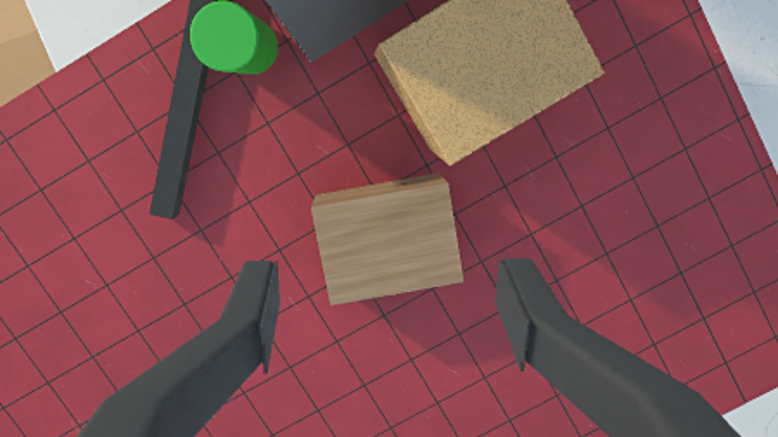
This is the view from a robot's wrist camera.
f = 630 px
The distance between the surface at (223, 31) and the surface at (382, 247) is 14.7 centimeters.
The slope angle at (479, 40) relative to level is 0°.
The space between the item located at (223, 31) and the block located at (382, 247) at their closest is 8.3 centimeters.
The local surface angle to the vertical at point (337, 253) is 90°.
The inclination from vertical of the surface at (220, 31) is 90°.
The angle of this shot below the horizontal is 78°.
